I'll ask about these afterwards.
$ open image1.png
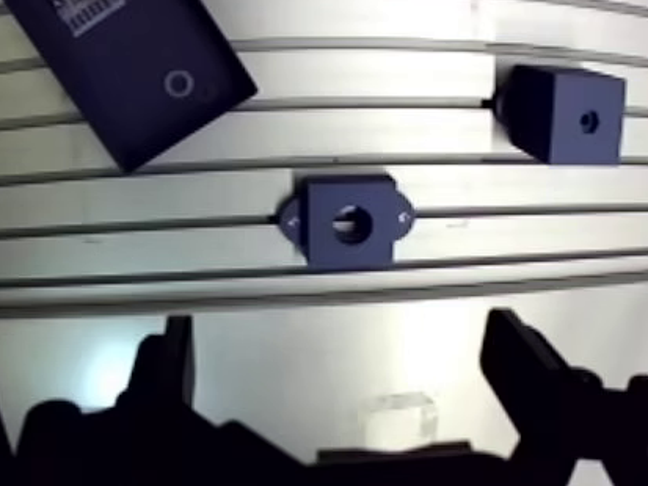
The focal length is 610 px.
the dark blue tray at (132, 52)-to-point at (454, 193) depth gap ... 9.4 centimeters
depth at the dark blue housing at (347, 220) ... 52.9 centimeters
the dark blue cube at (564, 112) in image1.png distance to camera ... 44.9 centimeters
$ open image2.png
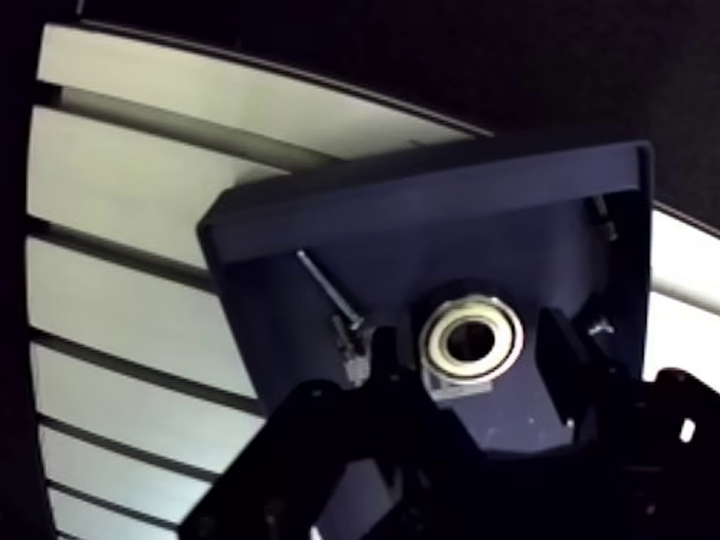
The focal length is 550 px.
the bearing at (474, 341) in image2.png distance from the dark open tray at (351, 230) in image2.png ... 6.2 centimeters
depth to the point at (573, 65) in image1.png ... 50.9 centimeters
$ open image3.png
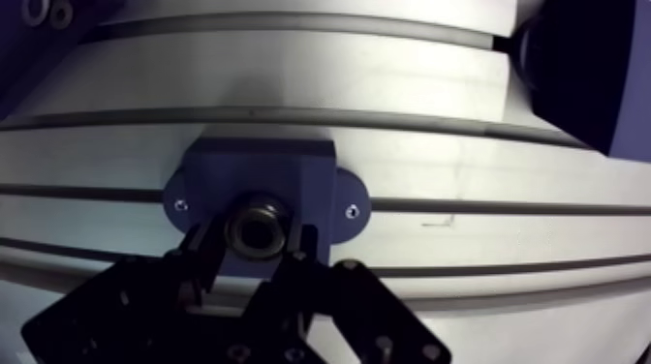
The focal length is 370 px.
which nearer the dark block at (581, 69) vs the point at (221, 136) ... The dark block at (581, 69)
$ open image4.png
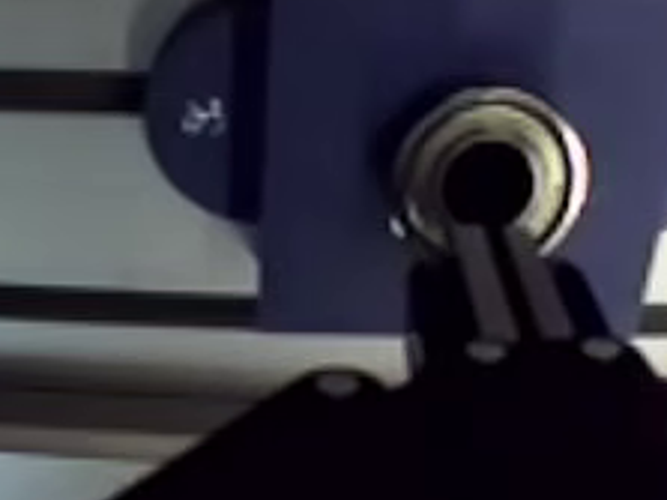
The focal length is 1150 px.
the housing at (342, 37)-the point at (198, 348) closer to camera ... The housing at (342, 37)
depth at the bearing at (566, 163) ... 19.3 centimeters
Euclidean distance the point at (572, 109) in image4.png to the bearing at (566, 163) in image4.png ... 1.0 centimeters
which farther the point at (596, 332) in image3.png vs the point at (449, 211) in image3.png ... The point at (596, 332) in image3.png
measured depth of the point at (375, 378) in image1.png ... 58.7 centimeters
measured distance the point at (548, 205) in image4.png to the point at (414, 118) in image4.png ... 2.8 centimeters
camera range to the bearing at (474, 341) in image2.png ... 17.9 centimeters
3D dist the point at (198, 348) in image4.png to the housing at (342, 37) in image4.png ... 9.1 centimeters
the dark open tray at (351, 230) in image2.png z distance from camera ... 14.5 centimeters
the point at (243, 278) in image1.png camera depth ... 53.9 centimeters
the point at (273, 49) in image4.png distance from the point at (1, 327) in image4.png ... 10.0 centimeters
